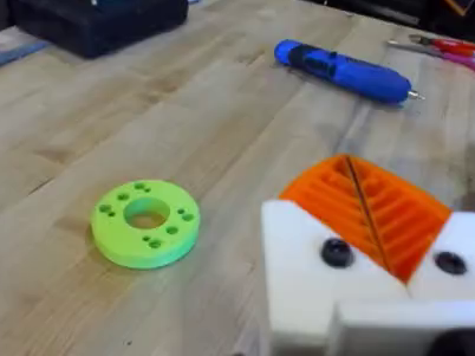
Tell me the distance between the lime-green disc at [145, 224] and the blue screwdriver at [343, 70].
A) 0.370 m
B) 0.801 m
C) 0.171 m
A

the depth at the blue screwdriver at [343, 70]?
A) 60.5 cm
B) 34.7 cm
A

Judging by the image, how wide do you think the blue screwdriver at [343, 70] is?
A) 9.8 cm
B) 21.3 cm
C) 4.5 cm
C

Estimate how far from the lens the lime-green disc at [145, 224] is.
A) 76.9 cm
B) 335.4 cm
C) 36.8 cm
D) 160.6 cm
C

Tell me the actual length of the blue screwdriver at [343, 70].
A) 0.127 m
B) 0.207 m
B

